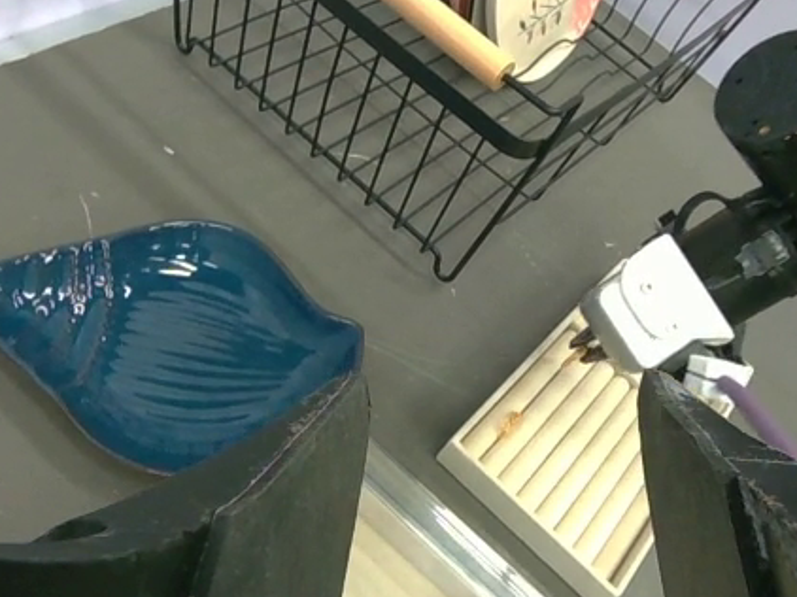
[INFO] the blue leaf-shaped dish at <172, 335> lateral position vs fingertips: left: 19 cm
[INFO] depth at the blue leaf-shaped dish at <172, 335>: 43 cm
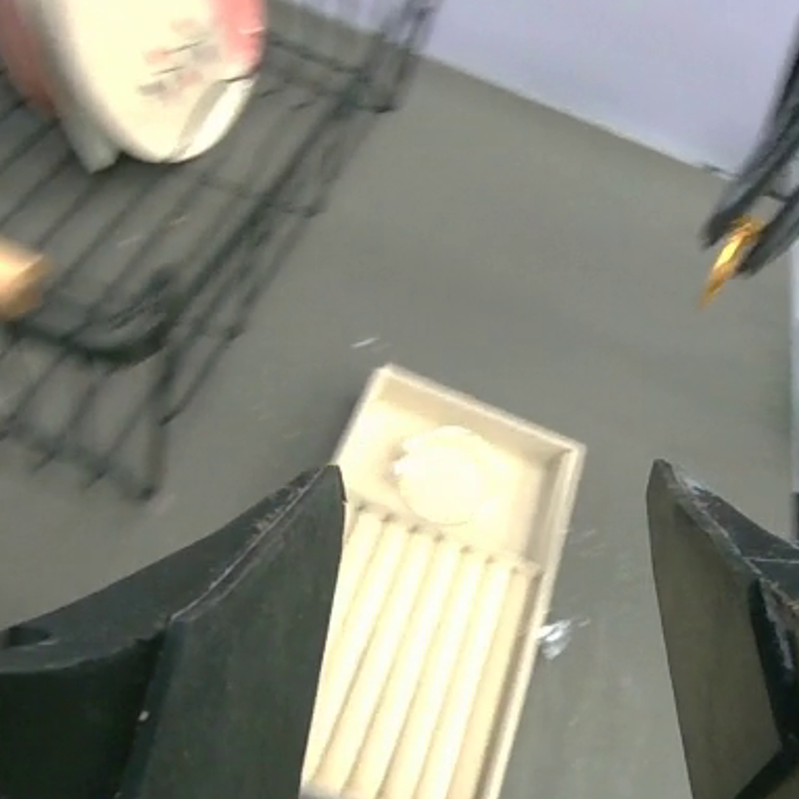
[INFO] depth at the pale slotted tray at <441, 608>: 43 cm
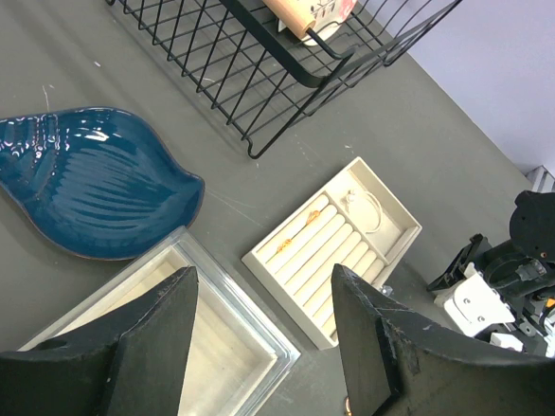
[INFO] depth at the blue leaf-shaped dish at <92, 175>: 36 cm
